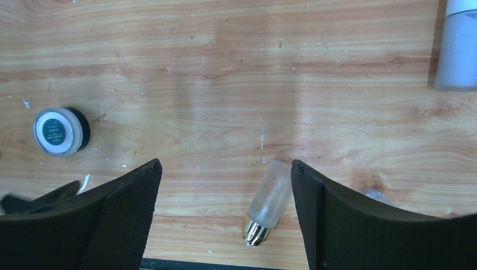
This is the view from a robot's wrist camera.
### which way from the pale grey tube at column 458, row 45 are the jaws in the image, right or left? Answer in JSON.
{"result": "left"}

### Name the horizontal side of the compact at column 59, row 131, as seen in the picture, where the gripper is. Answer in JSON.
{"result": "right"}

### In the image, does the pale grey tube at column 458, row 45 appear up or down from the compact at column 59, row 131? Answer in JSON.
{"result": "up"}

### Does a forward move of 270 mm take the gripper's fingertips past the pale grey tube at column 458, row 45? Answer in JSON.
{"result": true}

